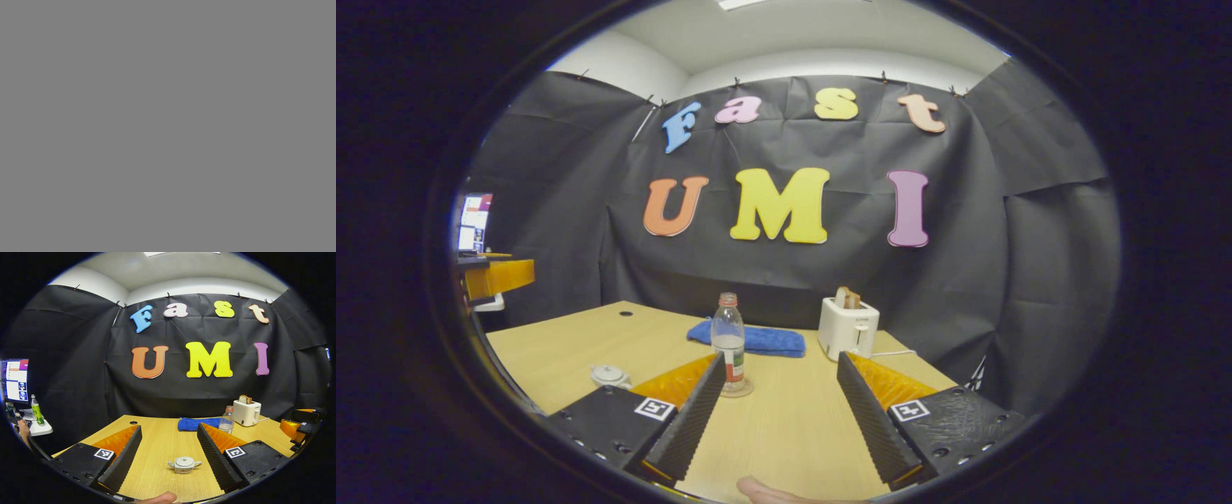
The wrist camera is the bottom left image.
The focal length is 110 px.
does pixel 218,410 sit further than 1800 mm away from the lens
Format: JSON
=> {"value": false}
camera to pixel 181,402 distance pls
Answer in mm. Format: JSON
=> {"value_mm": 782}
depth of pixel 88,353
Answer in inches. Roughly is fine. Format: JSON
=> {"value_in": 29}
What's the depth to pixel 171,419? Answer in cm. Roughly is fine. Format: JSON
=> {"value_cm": 77}
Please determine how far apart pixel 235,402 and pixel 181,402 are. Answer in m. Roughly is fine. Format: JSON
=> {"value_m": 0.38}
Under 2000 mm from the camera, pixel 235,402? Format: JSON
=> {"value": true}
